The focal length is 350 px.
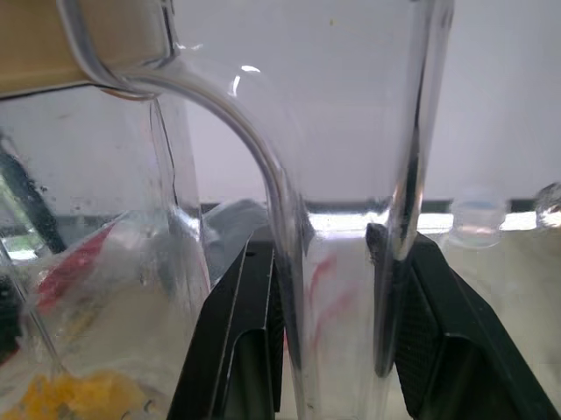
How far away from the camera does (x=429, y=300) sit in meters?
0.063

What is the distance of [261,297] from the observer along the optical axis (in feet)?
0.211

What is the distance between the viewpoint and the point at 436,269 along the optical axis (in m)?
0.067

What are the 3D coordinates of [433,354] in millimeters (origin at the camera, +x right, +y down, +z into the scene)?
(28, 25, 60)

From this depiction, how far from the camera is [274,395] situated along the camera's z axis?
2.79 inches

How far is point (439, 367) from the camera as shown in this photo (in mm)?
60

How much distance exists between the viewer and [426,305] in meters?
0.062

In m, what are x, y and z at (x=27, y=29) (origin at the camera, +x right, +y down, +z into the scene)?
(-0.043, -0.032, 0.059)

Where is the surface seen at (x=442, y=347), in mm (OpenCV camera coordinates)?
(29, 24, 59)

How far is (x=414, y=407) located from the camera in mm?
70

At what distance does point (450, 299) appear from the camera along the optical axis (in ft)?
0.205

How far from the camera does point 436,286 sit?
0.212 feet
